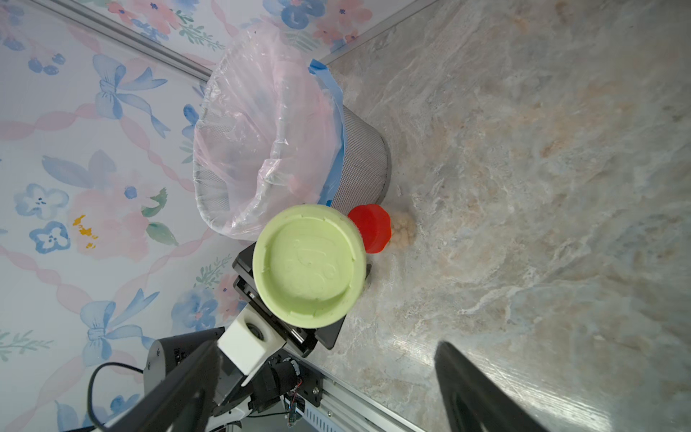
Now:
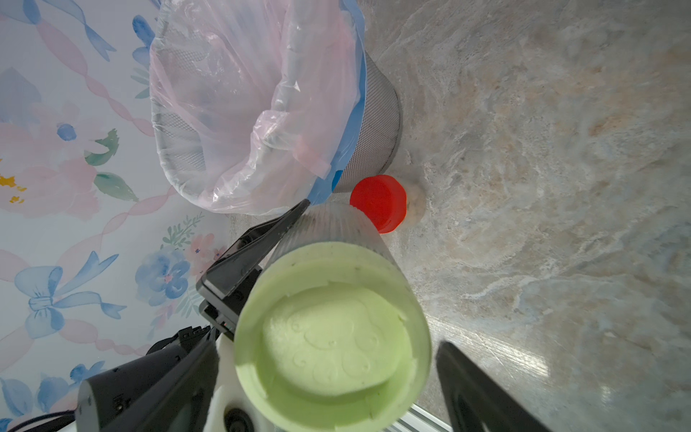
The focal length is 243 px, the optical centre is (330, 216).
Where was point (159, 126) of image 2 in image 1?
[198, 179]
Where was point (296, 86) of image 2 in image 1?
[285, 142]
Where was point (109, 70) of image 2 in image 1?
[164, 144]
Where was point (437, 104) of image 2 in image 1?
[417, 145]
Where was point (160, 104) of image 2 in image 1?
[199, 164]
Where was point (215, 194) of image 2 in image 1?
[234, 222]
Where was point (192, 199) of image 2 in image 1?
[218, 229]
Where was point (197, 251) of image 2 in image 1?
[224, 290]
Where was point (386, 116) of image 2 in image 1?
[372, 157]
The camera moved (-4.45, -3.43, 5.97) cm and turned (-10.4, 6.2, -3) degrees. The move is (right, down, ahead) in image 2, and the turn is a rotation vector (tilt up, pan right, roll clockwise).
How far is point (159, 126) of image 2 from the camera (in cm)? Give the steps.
Same point in image 1: (198, 179)
Lens distortion: small
With the camera's turn undone = (198, 179) rotated by (10.4, -6.2, 3) degrees = (157, 119)
Disparity in y = 119 - 126 = -7 px, too small to triangulate
Depth by eye ≈ 31.7 cm
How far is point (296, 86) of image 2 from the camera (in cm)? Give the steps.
Same point in image 1: (285, 142)
Lens distortion: small, but non-square pixels can throw off triangulation
Depth by eye ≈ 17.5 cm
